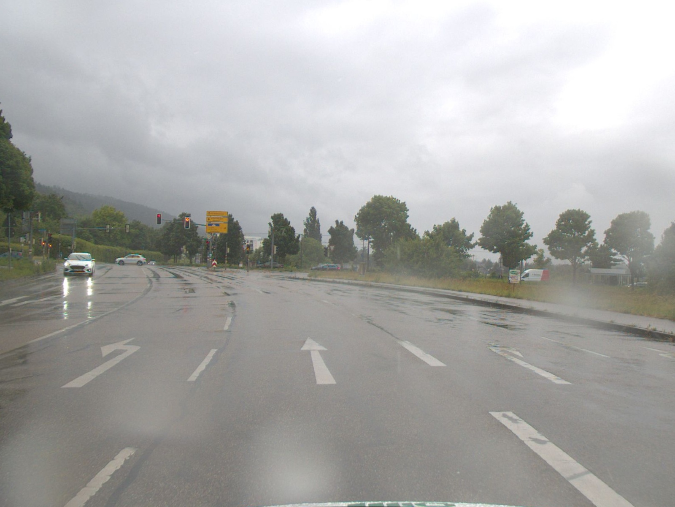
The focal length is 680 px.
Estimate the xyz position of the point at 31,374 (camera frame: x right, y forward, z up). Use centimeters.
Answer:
(-427, 971, -160)

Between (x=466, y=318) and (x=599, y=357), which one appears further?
(x=466, y=318)

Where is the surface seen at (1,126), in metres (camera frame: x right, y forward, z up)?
(-21.20, 43.90, 7.63)

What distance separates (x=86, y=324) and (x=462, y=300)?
17.1 m

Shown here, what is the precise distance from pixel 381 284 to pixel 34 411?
40.6 metres

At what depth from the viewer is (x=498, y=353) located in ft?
39.8

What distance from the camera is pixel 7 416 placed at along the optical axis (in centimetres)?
706

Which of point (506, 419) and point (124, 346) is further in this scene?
point (124, 346)

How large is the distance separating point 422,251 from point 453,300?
41.6 meters

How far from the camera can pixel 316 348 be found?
486 inches

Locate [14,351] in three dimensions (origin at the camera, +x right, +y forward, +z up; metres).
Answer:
(-5.51, 11.91, -1.60)

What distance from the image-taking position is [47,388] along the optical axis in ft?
28.2

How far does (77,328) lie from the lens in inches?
611

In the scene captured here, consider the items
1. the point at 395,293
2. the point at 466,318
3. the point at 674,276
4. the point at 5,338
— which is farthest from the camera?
the point at 674,276

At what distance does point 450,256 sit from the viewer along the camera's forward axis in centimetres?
7399

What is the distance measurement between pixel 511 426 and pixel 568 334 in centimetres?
1035

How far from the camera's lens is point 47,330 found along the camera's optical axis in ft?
49.6

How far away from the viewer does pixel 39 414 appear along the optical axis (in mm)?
7184

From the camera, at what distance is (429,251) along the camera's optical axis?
73056 millimetres

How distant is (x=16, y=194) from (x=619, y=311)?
40493 mm

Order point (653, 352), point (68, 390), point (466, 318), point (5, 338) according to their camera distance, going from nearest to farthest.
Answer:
point (68, 390) → point (653, 352) → point (5, 338) → point (466, 318)

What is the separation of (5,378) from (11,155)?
3838 cm
